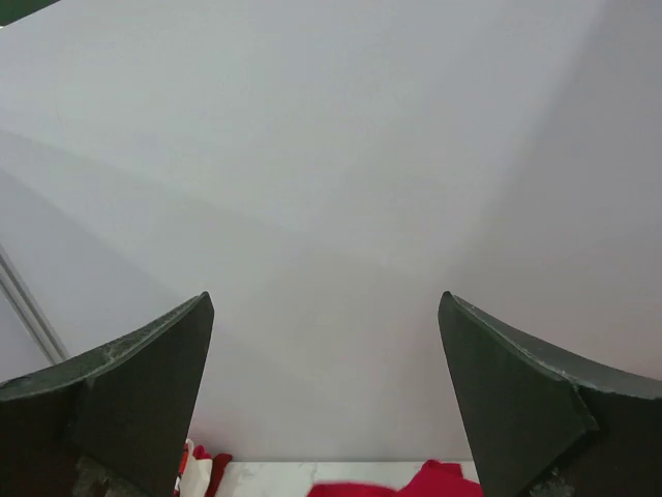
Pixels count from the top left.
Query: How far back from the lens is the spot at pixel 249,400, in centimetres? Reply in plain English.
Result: The depth of the spot at pixel 249,400 is 82.5 cm.
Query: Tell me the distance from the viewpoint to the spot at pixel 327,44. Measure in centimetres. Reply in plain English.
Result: Measured from the camera, the spot at pixel 327,44 is 50.6 cm away.
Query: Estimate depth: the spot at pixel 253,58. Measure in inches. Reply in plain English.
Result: From the viewpoint of this photo, the spot at pixel 253,58 is 21.0 in away.
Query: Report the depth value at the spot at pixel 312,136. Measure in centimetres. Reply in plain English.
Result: The z-distance from the camera to the spot at pixel 312,136 is 56.1 cm.
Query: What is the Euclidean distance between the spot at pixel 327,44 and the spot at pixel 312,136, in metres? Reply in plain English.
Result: As the crow flies, the spot at pixel 327,44 to the spot at pixel 312,136 is 0.117 m.
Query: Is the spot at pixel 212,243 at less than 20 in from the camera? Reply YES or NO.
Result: NO
